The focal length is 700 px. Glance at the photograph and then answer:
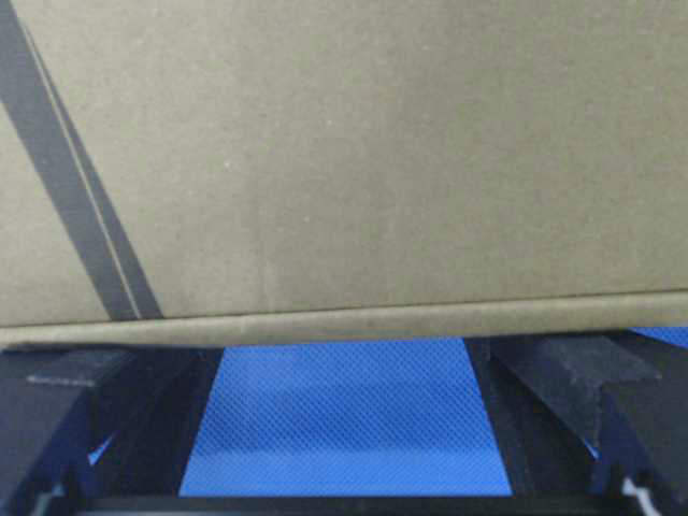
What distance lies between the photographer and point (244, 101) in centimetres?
8.7

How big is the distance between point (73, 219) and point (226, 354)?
0.103 meters

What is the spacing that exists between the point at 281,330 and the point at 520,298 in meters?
0.035

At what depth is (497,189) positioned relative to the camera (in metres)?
0.093

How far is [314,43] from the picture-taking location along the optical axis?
8.4 centimetres

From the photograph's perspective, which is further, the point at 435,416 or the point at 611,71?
the point at 435,416

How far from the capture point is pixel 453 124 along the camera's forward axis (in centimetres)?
8.9

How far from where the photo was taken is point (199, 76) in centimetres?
8.6

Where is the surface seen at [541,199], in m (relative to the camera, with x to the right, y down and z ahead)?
(0.027, -0.009, 0.094)

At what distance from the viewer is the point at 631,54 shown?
84 mm

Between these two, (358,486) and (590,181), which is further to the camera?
(358,486)

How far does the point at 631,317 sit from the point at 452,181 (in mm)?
34

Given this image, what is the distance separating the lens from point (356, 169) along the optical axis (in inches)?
3.62

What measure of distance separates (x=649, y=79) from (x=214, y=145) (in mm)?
55

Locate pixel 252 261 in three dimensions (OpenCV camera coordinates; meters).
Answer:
(-0.012, -0.001, 0.099)

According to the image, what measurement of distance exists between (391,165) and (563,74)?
0.078 feet

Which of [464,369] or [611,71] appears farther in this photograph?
[464,369]

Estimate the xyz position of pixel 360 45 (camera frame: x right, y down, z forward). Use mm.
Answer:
(3, -27, 84)

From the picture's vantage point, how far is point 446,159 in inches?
3.58

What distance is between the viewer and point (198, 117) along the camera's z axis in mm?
89

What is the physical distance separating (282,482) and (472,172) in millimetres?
137
